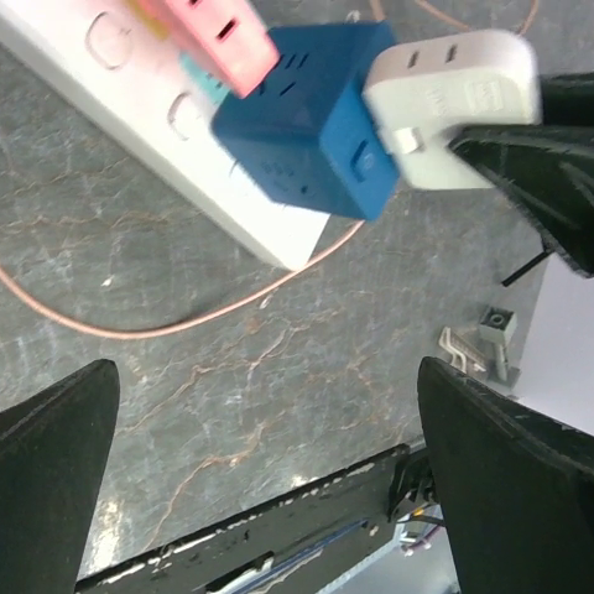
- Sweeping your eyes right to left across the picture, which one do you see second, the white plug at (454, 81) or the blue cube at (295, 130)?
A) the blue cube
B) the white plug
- A
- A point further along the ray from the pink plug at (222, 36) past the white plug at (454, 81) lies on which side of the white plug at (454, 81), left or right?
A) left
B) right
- B
